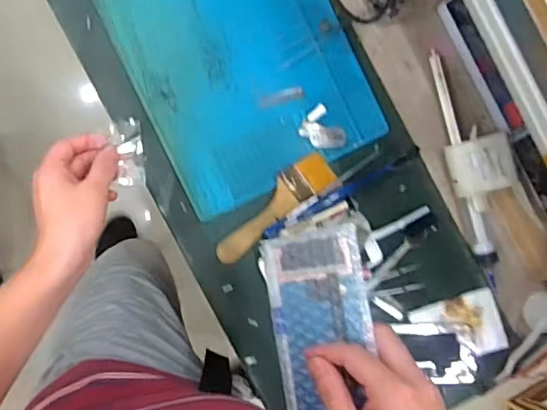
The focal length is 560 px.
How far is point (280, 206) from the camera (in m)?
0.645
